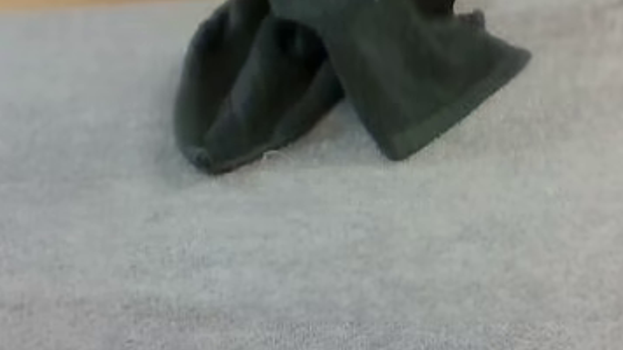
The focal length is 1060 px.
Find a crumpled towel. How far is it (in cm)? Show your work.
Pixel: (331, 51)
Edges: (184, 62), (498, 38)
Apparent size = √((498 − 184)² + (62 − 38)²) = 315 px
Physical size ≈ 20.0 cm
Depth = focal length × physical size / apparent size = 1060 × 20.0 / 315 = 67.3 cm
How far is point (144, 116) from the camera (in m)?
0.672
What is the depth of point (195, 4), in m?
0.765
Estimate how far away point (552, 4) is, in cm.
71.7
